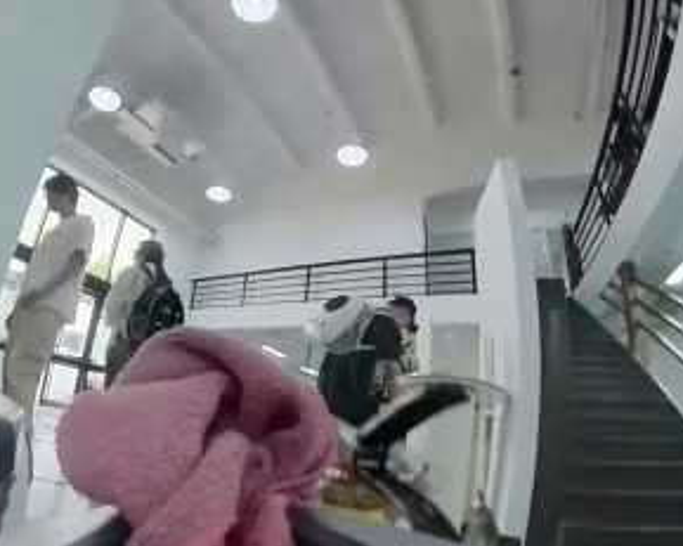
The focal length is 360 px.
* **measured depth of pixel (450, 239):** 5.543 metres
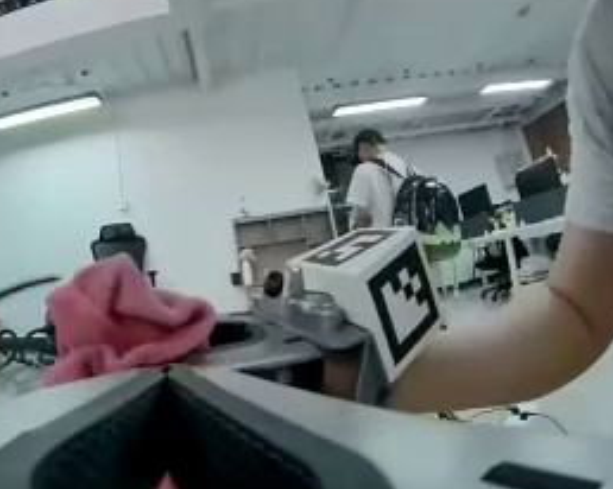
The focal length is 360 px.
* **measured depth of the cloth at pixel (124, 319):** 0.152 metres
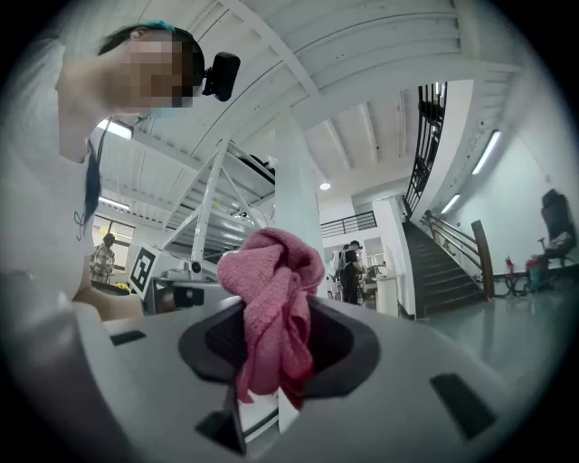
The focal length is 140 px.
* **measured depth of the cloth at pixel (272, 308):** 0.082 metres
